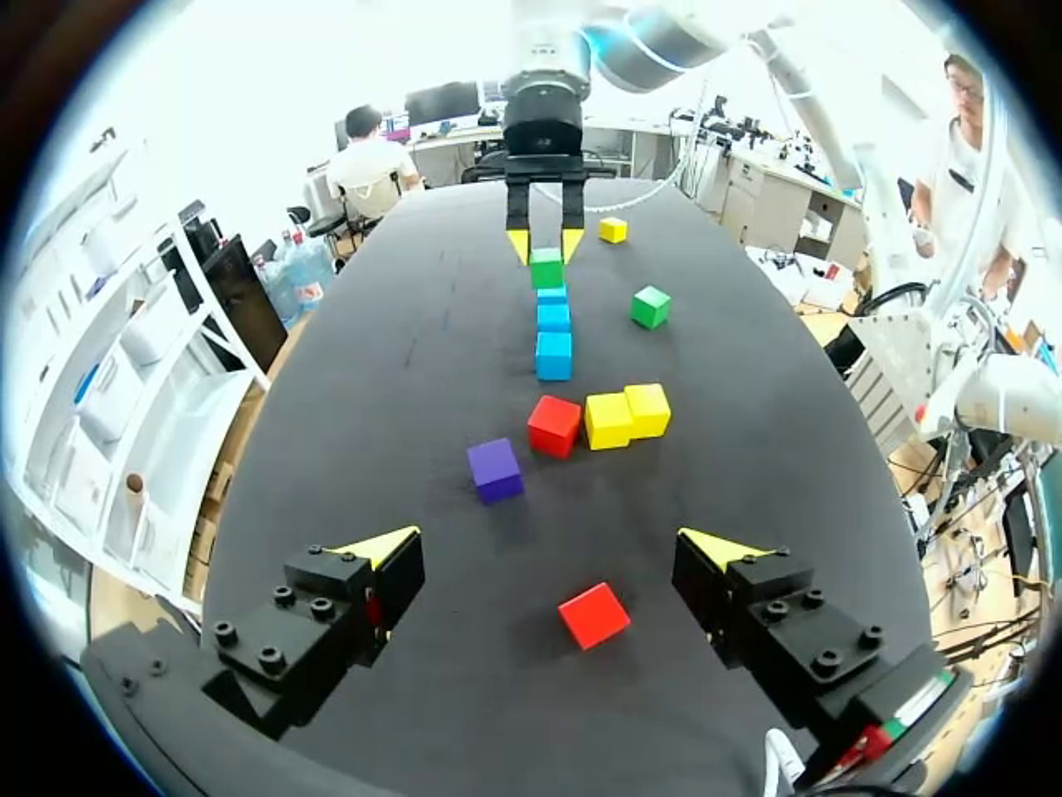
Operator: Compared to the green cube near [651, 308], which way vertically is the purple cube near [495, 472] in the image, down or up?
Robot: down
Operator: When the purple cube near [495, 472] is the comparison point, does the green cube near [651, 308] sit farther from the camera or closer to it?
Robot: farther
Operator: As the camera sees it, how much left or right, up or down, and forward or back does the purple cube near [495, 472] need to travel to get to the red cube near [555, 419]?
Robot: right 4.0 centimeters / up 3.4 centimeters / forward 2.6 centimeters
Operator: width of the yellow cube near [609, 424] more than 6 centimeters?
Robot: no
